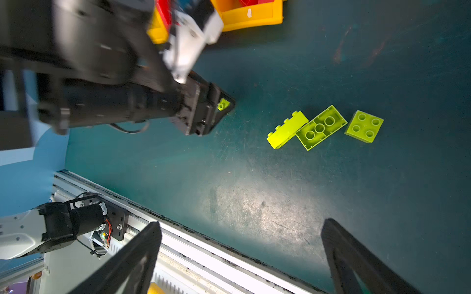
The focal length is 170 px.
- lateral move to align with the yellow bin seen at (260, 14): right: 4 centimeters
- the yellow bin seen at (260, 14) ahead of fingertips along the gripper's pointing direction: 27 centimeters
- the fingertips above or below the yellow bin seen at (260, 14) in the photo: below
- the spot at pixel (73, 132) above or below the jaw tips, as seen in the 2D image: above
